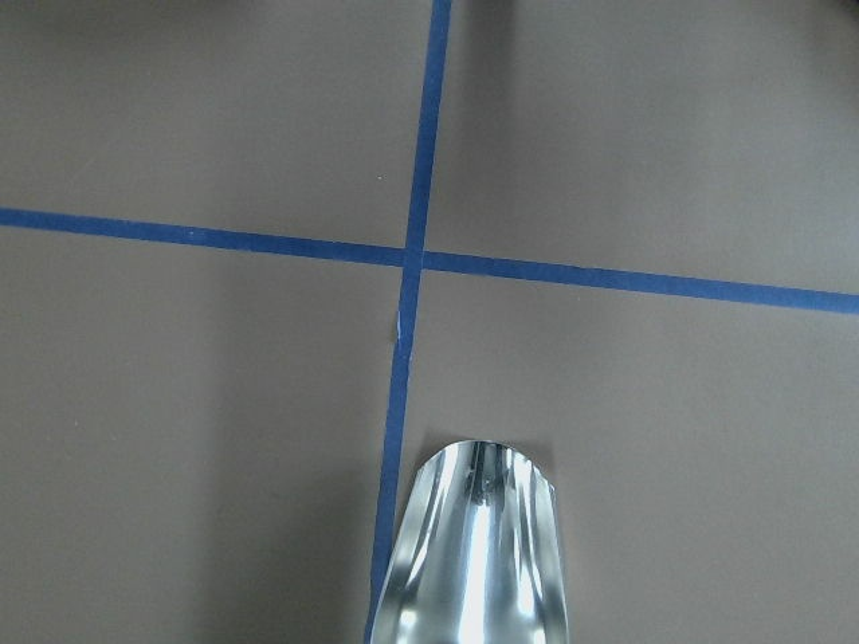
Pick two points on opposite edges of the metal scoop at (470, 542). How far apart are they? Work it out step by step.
Actual span ≈ 8.6 cm
Edge pixels: (396, 542), (559, 542)
Span in pixels = 559 - 396 = 163 px
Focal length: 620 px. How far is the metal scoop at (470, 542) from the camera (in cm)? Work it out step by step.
Depth = focal length * actual span / span in pixels = 620 * 8.6 / 163 = 32.7 cm
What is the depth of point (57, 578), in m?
0.36
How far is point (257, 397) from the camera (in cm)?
34.5
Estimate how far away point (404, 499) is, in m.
0.34
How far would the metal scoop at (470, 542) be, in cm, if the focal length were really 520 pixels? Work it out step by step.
Depth = focal length * actual span / span in pixels = 520 * 8.6 / 163 = 27.4 cm
